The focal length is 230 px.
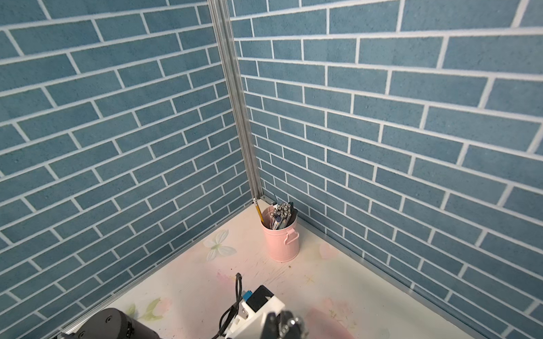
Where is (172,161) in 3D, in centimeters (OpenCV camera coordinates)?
(-27.3, -1.6, 64.4)

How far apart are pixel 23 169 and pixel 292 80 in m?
0.562

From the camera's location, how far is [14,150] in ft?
1.428

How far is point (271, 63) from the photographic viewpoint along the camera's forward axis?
1.852 ft

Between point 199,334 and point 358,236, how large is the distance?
0.430 metres

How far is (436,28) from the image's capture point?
311 mm

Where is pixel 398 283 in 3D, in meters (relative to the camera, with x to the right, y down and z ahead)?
(0.303, 0.254, 0.525)

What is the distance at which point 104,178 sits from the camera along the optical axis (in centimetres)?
54.3

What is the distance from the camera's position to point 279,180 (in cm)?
75.0

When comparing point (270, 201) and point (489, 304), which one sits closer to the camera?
point (489, 304)

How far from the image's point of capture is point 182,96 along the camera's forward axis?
0.612 metres

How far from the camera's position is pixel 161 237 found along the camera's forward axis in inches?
26.89

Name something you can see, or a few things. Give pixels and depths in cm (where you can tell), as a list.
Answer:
- necklace (292,323)
- pink pen cup (280,238): 55.2 cm

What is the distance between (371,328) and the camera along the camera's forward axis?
1.473 ft

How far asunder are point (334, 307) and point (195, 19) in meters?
0.708

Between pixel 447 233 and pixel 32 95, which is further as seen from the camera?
pixel 32 95

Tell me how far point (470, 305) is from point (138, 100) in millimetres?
800

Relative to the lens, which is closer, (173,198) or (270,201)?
(173,198)
